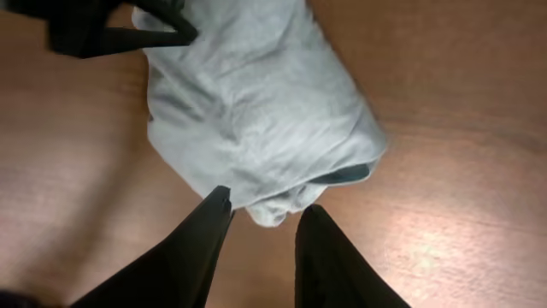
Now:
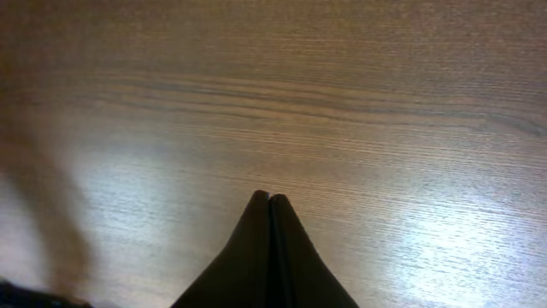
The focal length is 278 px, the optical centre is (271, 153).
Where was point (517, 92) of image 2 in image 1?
[521, 110]
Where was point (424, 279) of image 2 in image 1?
[419, 289]
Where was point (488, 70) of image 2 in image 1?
[495, 87]
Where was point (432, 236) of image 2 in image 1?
[430, 246]
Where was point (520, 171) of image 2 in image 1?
[519, 186]
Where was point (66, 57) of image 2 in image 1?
hidden
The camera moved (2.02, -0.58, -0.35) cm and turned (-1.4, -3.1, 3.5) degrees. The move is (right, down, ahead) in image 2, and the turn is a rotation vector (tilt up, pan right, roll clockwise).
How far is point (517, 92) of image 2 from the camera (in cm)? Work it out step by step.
Same point in image 1: (521, 110)
Lens distortion: small
Without the rotation = (521, 110) rotated by (1.4, 3.1, -3.5) degrees = (547, 84)
Disparity in x = 547 - 517 = 30 px
Pixels from centre = 547 - 271 = 276 px
Depth = (focal length * move right - pixels from centre * move ahead) / disparity = (278 * 2.02 - 276 * (-0.35)) / 30 = (561.56 - (-96.6)) / 30 = 658.16 / 30 = 21.9 cm
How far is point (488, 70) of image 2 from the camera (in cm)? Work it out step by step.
Same point in image 1: (495, 87)
Lens distortion: small
Without the rotation = (495, 87) rotated by (1.4, 3.1, -3.5) degrees = (518, 62)
Disparity in x = 518 - 488 = 30 px
Pixels from centre = 518 - 271 = 247 px
Depth = (focal length * move right - pixels from centre * move ahead) / disparity = (278 * 2.02 - 247 * (-0.35)) / 30 = (561.56 - (-86.45)) / 30 = 648.01 / 30 = 21.6 cm
